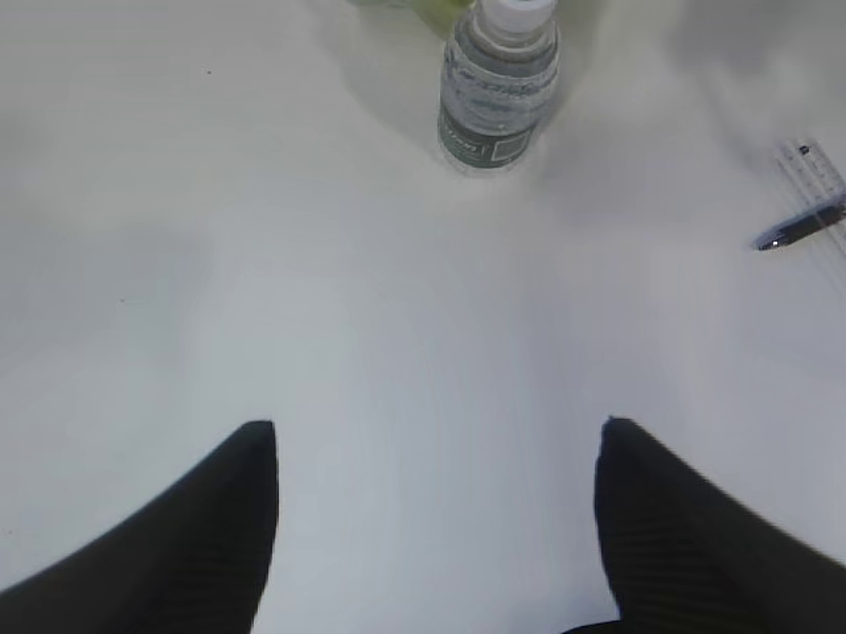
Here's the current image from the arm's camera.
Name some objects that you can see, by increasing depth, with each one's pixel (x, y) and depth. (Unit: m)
1. clear plastic bottle: [500, 70]; 0.305 m
2. black pen: [800, 227]; 0.425 m
3. clear plastic ruler: [814, 181]; 0.435 m

